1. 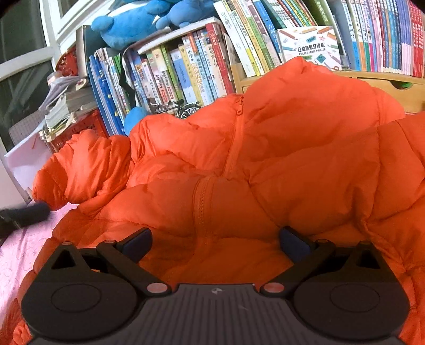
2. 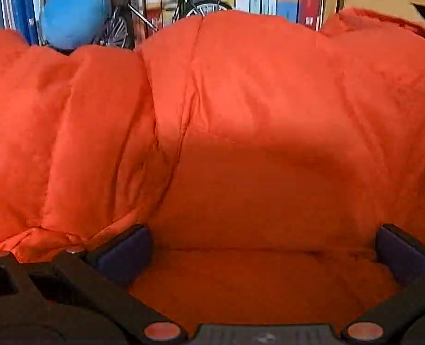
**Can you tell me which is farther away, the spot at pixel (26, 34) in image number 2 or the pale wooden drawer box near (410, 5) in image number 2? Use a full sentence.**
Between the pale wooden drawer box near (410, 5) in image number 2 and the spot at pixel (26, 34) in image number 2, the one that lies farther from the camera is the spot at pixel (26, 34) in image number 2.

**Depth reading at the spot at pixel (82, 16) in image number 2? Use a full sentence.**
From where the picture was taken, the spot at pixel (82, 16) in image number 2 is about 27.4 cm away.

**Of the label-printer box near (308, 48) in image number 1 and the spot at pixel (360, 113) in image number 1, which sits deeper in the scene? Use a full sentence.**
Between the label-printer box near (308, 48) in image number 1 and the spot at pixel (360, 113) in image number 1, the greater distance from the camera belongs to the label-printer box near (308, 48) in image number 1.

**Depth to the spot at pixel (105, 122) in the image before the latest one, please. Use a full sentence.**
Along the camera's viewing axis, the spot at pixel (105, 122) in the image before the latest one is 44.9 cm out.

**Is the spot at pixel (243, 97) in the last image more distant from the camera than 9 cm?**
Yes.

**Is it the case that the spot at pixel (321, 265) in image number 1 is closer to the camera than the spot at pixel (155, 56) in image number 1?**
Yes.

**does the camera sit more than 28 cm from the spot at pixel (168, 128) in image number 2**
No.

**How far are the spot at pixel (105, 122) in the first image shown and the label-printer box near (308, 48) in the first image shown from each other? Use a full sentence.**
In the real scene, the spot at pixel (105, 122) in the first image shown and the label-printer box near (308, 48) in the first image shown are separated by 49.8 cm, point to point.

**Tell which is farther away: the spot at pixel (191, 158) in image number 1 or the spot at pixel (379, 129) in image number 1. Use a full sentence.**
Of the spot at pixel (191, 158) in image number 1 and the spot at pixel (379, 129) in image number 1, the one sitting further away is the spot at pixel (191, 158) in image number 1.

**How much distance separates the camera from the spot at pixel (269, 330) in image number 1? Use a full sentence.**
The picture puts the spot at pixel (269, 330) in image number 1 at a depth of 3.7 cm.

